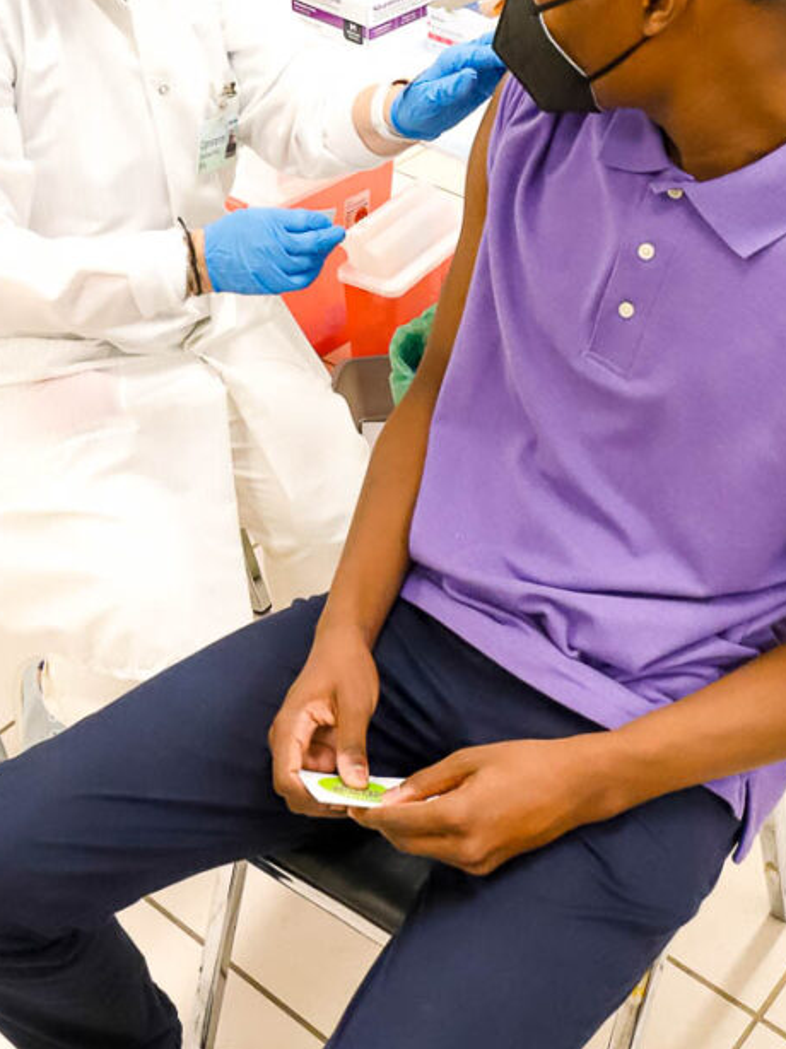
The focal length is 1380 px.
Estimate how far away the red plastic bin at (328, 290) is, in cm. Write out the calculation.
Edges: (324, 182), (324, 360)
Real span ≈ 26.9 cm
Span in pixels = 360 - 182 = 178 px
Depth = focal length × real span / span in pixels = 1380 × 26.9 / 178 = 208.6 cm
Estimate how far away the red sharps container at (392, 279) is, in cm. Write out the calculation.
Edges: (420, 181), (362, 357)
Real span ≈ 27.6 cm
Span in pixels = √((420 - 362)² + (357 - 181)²) = 185 px
Depth = focal length × real span / span in pixels = 1380 × 27.6 / 185 = 205.9 cm
